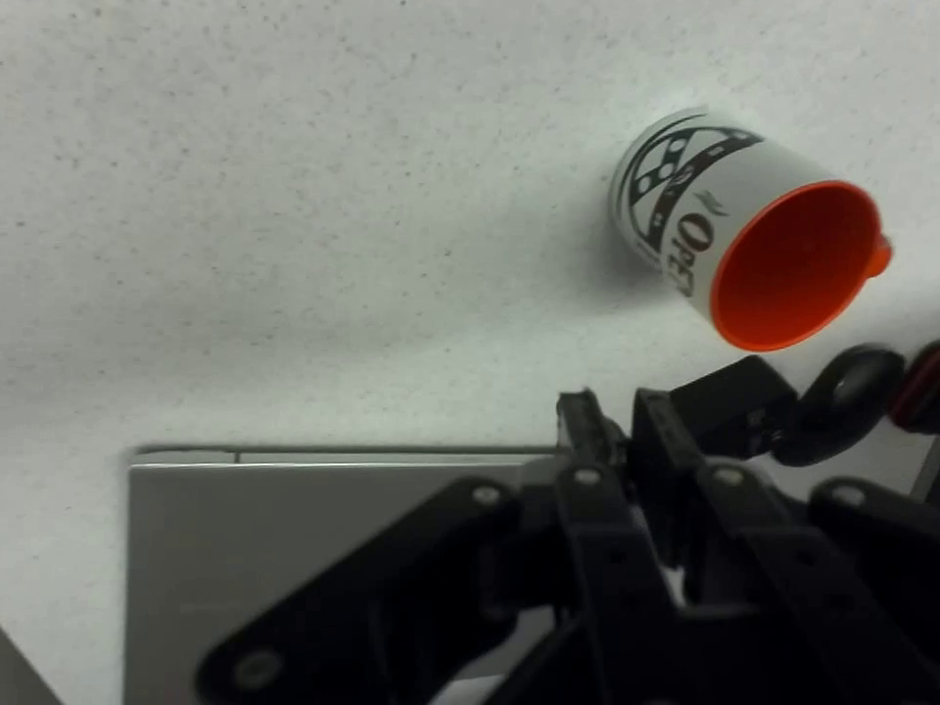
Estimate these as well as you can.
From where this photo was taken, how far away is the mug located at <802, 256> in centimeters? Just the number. 34.3
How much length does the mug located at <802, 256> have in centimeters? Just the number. 12.4
